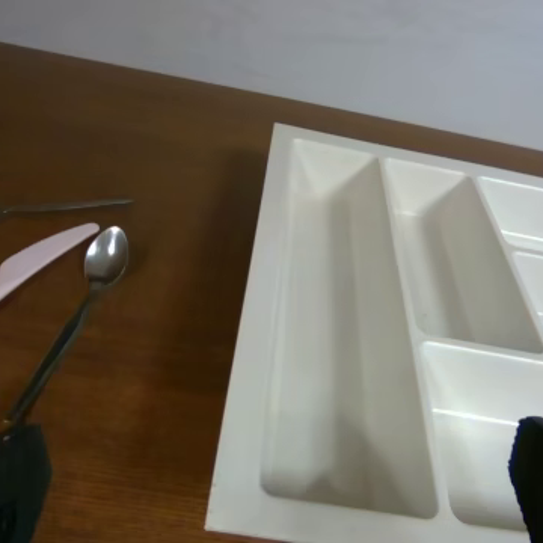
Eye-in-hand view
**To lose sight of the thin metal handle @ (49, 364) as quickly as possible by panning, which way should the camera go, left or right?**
Right.

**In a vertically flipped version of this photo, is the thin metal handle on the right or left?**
Left.

